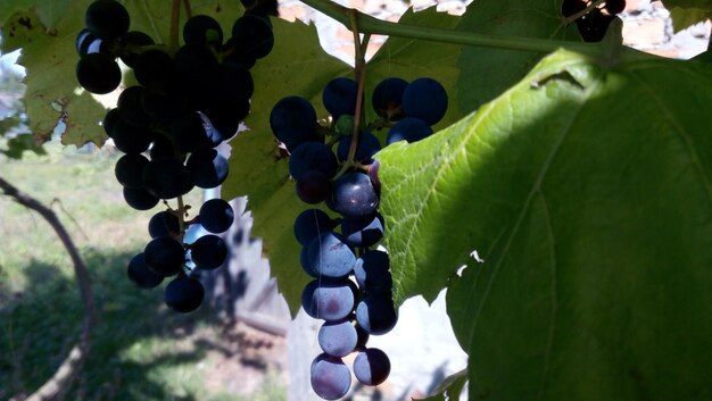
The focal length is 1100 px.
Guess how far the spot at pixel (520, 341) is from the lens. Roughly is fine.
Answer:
Estimated at 11in.
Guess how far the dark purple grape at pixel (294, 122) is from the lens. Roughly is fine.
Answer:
Estimated at 14in.
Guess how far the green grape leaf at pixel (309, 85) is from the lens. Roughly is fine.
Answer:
Estimated at 16in.
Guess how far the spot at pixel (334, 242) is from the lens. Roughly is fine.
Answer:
Estimated at 14in.
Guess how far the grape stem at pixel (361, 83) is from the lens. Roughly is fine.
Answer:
Estimated at 14in.
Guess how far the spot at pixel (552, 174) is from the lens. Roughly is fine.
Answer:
Estimated at 11in.
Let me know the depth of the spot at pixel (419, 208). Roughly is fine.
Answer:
Its depth is about 12in.
